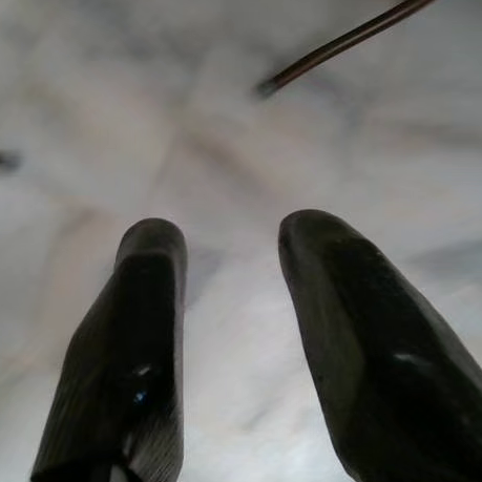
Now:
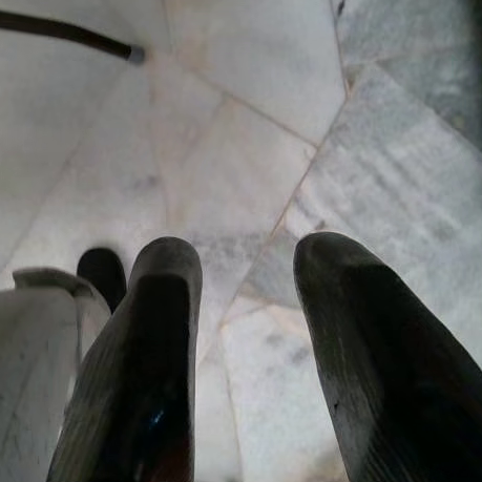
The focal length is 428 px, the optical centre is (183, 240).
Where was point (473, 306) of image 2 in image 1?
out of view
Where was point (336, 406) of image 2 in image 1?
on the gripper
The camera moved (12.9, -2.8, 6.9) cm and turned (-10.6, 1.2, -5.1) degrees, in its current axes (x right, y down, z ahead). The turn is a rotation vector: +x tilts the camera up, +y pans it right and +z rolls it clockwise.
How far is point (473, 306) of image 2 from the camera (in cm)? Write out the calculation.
In image 1: out of view, so can't triangulate
Estimated depth ≈ 68.2 cm
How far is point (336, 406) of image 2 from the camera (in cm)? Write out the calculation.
In image 1: it moves with the camera, so can't triangulate
Estimated depth ≈ 7.6 cm
